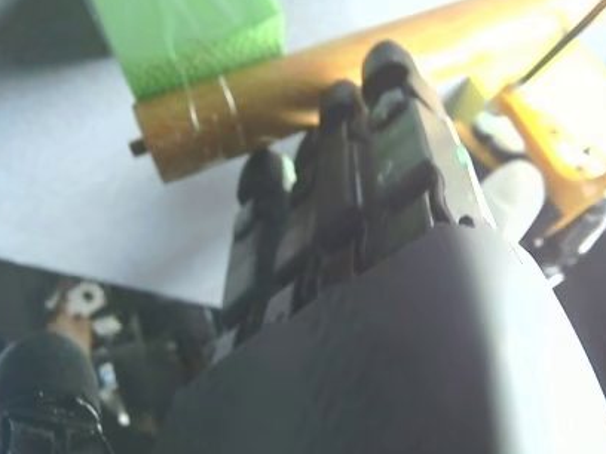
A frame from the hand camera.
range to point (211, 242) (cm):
47.0
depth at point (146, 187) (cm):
34.4
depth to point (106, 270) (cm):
43.1
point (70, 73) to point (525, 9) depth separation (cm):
4.3
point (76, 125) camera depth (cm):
26.2
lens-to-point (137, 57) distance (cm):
15.1
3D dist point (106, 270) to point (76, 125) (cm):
20.1
